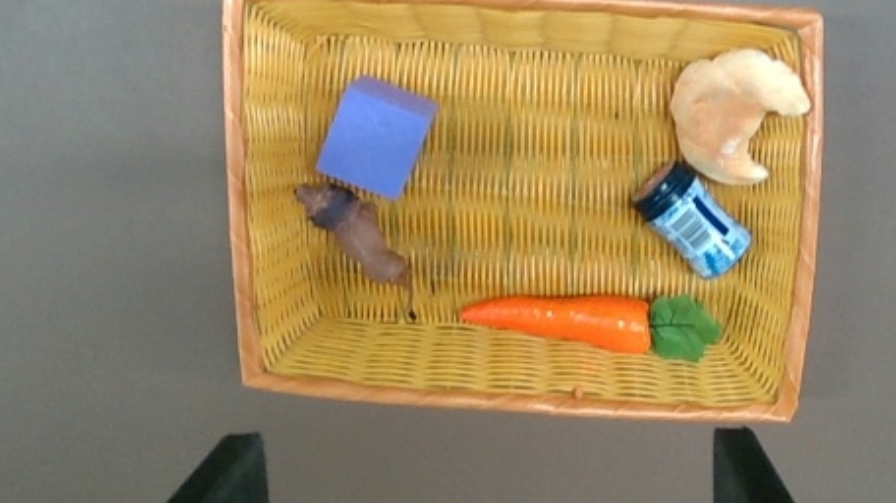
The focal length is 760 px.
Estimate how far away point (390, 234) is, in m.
0.575
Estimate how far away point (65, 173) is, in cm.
58.4
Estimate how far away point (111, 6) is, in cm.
56.4
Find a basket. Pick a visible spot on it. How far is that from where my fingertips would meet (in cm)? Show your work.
Where the fingertips would meet: at (492, 441), depth ≈ 16.4 cm
Basket: at (549, 83), depth ≈ 55.6 cm
Ahead = object depth - fingertip depth = 55.6 - 16.4 = 39.2 cm
Right of the fingertips ≈ 1.5 cm
Down from the fingertips ≈ -11.9 cm
Straight-line distance = √(ahead² + right² + down²) = √(39.2² + 1.5² + (-11.9)²) = 41.0 cm
